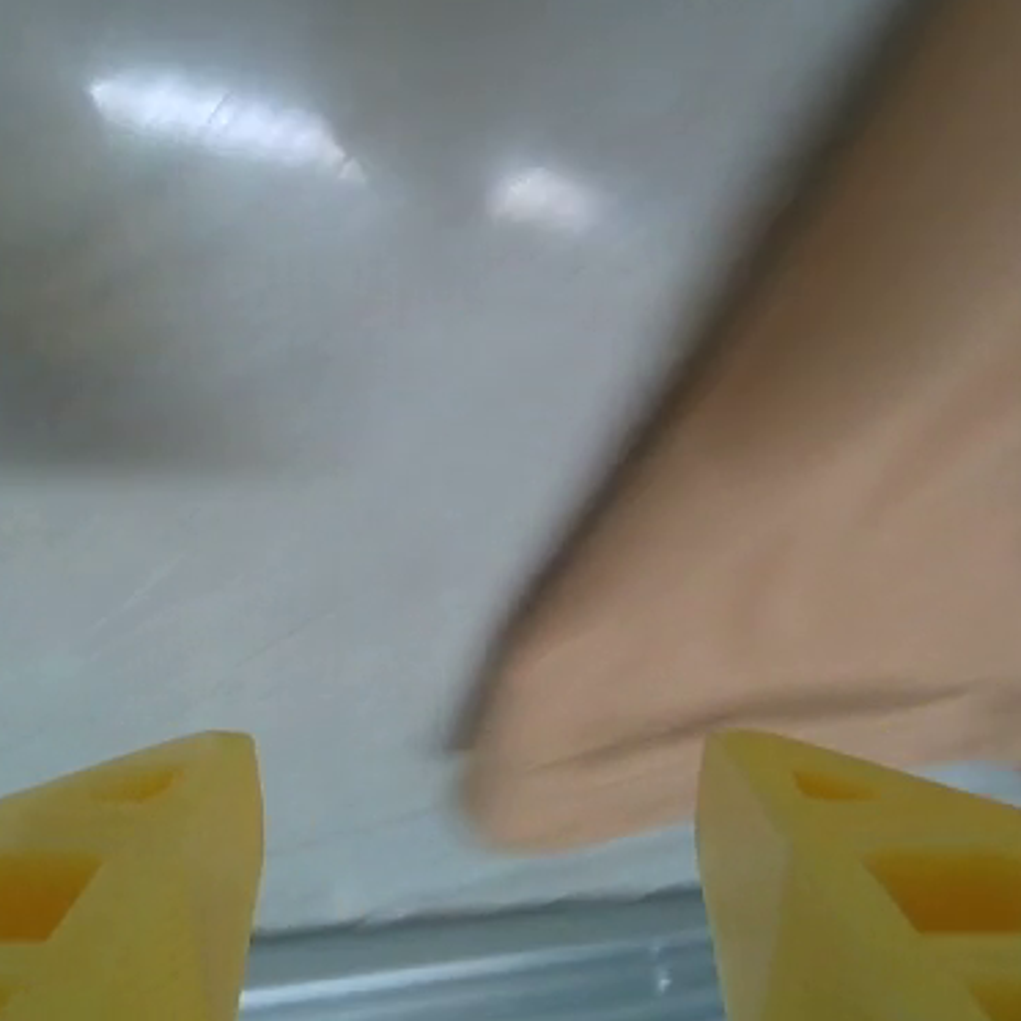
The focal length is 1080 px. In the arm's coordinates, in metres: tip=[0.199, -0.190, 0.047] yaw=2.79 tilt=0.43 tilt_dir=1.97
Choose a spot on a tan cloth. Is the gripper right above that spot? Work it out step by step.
Tan cloth: at (1000, 484)
Spot straight below the gripper: (380, 494)
Offset right in the image ≈ 0.087 m
Offset up in the image ≈ -0.026 m
Image right, in the arm's axes = (cos(yaw), sin(yaw)) = (cos(2.79), sin(2.79)) = (-0.939, 0.344)
Image up, in the arm's axes = (-sin(yaw), cos(yaw)) = (-0.344, -0.939)
Move = offset right * image right + offset up * image up = 0.087 * (-0.939, 0.344) + (-0.026) * (-0.344, -0.939) = (-0.073, 0.054) m
Target = tip + move = (0.199, -0.190) + (-0.073, 0.054) = (0.126, -0.136) m
Distance to move = sqrt((-0.073)^2 + 0.054^2) = 0.091 m
Lined up (within 0.02 m)? 0.091 >= 0.02, so no
